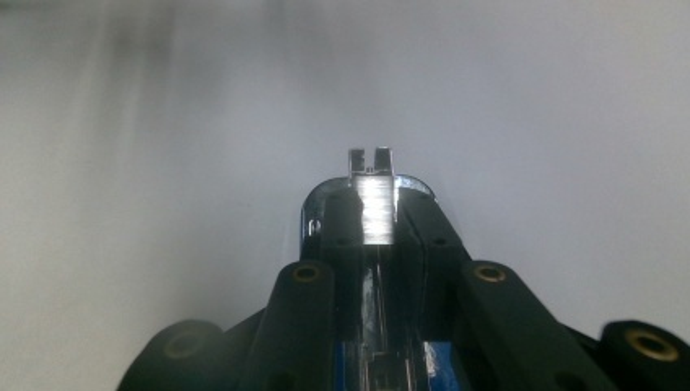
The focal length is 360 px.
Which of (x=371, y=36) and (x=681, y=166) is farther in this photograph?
(x=371, y=36)

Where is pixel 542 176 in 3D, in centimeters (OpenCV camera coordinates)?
(8.9, -0.8, 15.9)

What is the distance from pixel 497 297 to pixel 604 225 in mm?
118

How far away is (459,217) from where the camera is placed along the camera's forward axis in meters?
0.151

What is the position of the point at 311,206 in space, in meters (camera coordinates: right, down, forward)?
(-0.013, 0.004, 0.137)

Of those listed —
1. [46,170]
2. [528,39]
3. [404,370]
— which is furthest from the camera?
[528,39]

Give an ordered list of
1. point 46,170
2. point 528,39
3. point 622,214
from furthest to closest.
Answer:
point 528,39 > point 46,170 > point 622,214

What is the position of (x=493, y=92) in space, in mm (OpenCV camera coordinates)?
(79, -54, 186)

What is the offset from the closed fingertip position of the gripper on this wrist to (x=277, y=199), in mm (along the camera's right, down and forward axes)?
(-39, -5, 48)

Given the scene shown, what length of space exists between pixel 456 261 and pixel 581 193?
115 millimetres

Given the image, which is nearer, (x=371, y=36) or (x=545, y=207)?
(x=545, y=207)

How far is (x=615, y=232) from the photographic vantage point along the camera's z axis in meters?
0.144

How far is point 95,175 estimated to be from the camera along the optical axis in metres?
0.173

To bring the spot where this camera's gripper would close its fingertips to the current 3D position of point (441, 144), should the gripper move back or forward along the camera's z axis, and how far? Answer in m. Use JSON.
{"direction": "forward", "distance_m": 0.059}

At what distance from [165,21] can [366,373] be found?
248mm

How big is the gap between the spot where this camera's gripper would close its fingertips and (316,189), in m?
0.032

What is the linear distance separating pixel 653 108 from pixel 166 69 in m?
0.262

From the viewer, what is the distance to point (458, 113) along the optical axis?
180mm

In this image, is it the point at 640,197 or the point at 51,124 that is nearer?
the point at 640,197

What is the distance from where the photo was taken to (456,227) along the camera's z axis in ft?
0.490

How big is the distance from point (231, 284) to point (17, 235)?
0.345ft

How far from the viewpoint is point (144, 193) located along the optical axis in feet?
0.545

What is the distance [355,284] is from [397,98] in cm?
13.4

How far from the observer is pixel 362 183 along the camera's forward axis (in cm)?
9.6

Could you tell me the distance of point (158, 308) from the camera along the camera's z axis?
0.456 feet

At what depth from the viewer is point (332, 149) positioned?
173 millimetres

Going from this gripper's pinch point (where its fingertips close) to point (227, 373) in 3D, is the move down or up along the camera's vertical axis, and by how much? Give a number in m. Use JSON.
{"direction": "down", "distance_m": 0.021}
